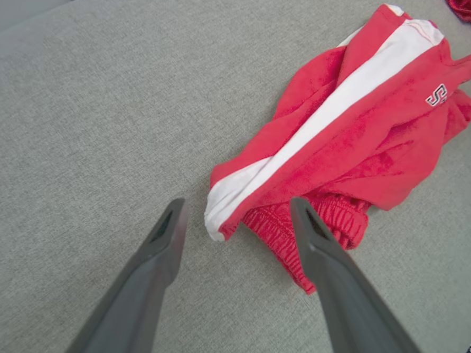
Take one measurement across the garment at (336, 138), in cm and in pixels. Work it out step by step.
Real size ≈ 12.2 cm
Edges: (283, 92), (405, 197)
Size in pixels = √((405 − 283)² + (197 − 92)²) = 161 px
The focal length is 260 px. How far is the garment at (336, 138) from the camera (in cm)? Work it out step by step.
Depth = focal length × real size ÷ size in pixels = 260 × 12.2 ÷ 161 = 19.7 cm
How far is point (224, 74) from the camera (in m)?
0.221
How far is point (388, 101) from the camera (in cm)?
19.4
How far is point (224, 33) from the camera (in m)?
0.235
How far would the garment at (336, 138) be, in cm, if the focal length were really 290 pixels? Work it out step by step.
Depth = focal length × real size ÷ size in pixels = 290 × 12.2 ÷ 161 = 22.0 cm
